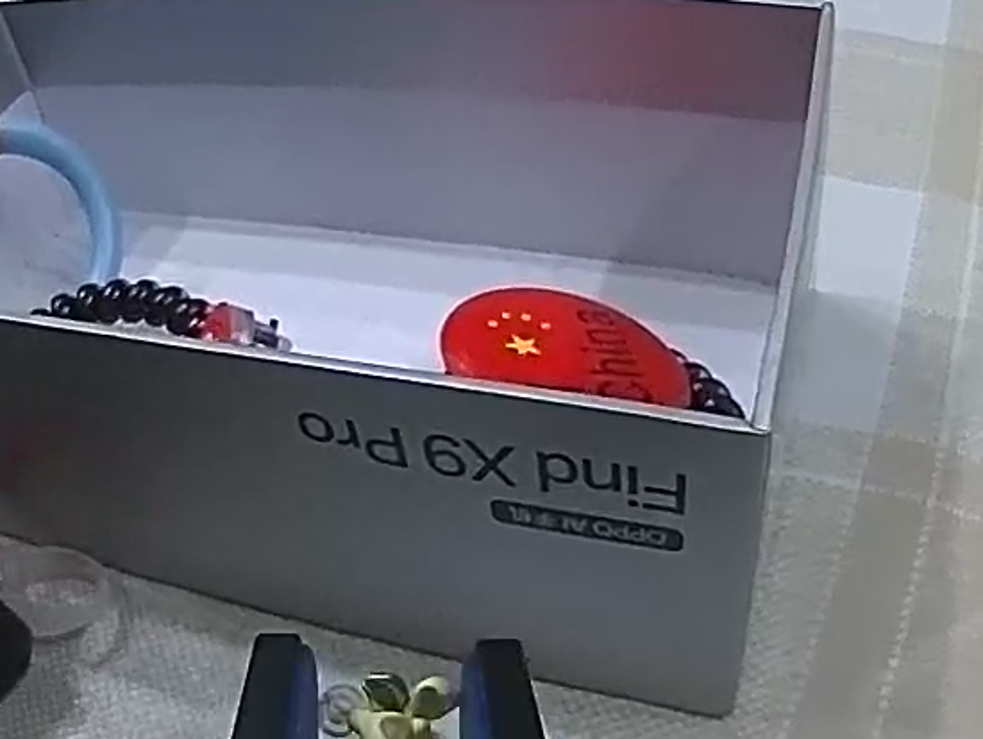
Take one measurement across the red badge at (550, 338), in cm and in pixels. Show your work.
Real size ≈ 4.1 cm
Edge pixels: (443, 322), (680, 359)
Apparent size = √((680 - 443)² + (359 - 322)²) = 240 px
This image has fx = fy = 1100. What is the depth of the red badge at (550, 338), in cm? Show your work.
Depth = focal length × real size / apparent size = 1100 × 4.1 / 240 = 18.8 cm
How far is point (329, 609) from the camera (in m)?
0.16
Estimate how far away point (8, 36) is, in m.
0.23
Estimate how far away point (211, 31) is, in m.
0.22
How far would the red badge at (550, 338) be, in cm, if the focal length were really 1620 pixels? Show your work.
Depth = focal length × real size / apparent size = 1620 × 4.1 / 240 = 27.7 cm
